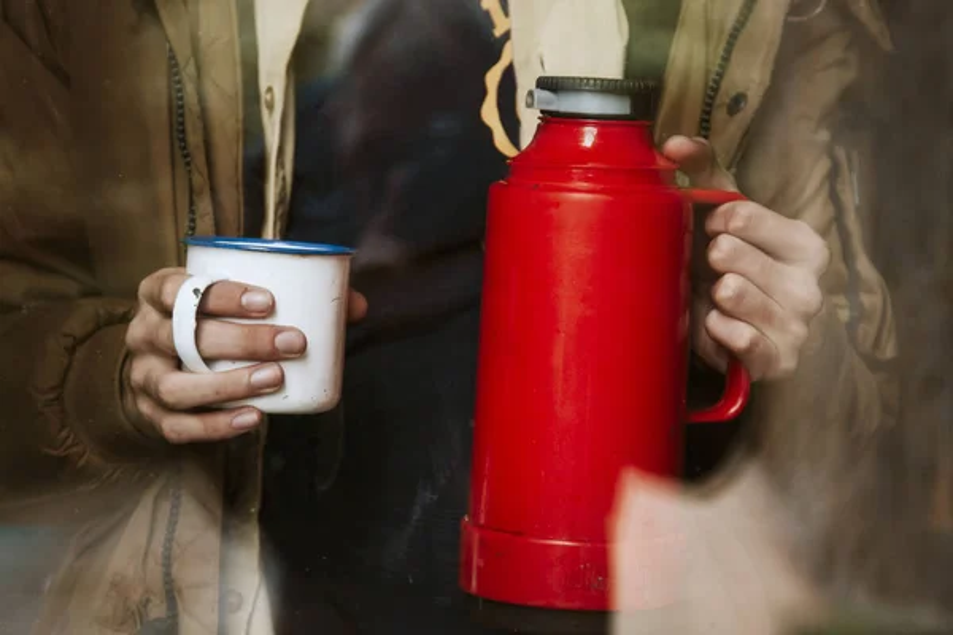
Q: Could you tell me the width of the white enamel mug at pixel (294, 307)? Use a full sentence.
A: The real-world width of the white enamel mug at pixel (294, 307) is close to 9.4 centimetres.
Q: Could you tell me how long the red thermos is in the real world? Use a full sentence.
A: Measured end to end, the red thermos is approximately 26.8 centimetres.
Q: What length does the thermos lid have? Use a full sentence.
A: The span of the thermos lid along its longest direction is 6.6 centimetres.
Q: Not the length, the width: how wide is the red thermos? Use a full sentence.
A: The physical width of the red thermos comes out to 13.7 centimetres.
Q: How far is the white enamel mug at pixel (294, 307) from me, looking through this camera? Use a full sentence.
A: As far as I can tell, the white enamel mug at pixel (294, 307) is 100.0 centimetres from the camera.
Q: Depth to the red thermos, please. Use a full sentence.
A: Along the camera's viewing axis, the red thermos is 94.2 centimetres out.
